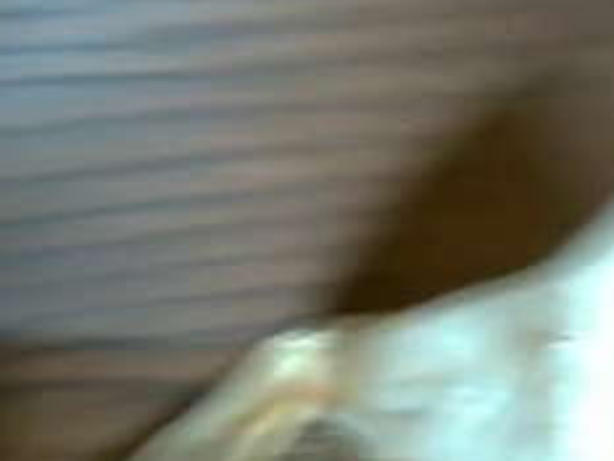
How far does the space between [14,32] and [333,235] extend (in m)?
0.069

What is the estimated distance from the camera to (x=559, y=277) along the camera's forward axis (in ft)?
0.628

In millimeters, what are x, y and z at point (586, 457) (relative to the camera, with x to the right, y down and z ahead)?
(67, 55, 212)

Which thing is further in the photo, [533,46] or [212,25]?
[533,46]

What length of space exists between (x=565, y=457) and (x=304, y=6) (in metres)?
0.125

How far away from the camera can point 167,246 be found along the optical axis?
15.3 cm

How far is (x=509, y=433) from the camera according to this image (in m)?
0.201

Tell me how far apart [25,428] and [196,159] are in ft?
0.191

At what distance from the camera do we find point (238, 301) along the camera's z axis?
6.40 inches

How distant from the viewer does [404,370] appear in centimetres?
18.4

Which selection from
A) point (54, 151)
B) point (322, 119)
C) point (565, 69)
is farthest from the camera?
point (565, 69)

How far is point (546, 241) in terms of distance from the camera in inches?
7.53

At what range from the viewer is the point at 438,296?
0.600ft

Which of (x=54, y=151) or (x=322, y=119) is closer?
(x=54, y=151)

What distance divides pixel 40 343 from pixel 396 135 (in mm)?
77

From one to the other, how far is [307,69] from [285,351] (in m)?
0.054

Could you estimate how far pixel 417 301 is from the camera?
7.13 inches

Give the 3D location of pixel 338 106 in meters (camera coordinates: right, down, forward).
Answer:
(0.005, -0.022, 0.160)

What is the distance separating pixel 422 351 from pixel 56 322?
0.255 ft

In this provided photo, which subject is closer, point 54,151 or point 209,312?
point 54,151

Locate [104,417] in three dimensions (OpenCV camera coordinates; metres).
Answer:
(-0.038, 0.035, 0.156)

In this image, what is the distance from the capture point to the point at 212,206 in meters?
0.155

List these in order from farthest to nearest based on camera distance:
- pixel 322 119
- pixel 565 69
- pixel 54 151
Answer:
pixel 565 69 → pixel 322 119 → pixel 54 151
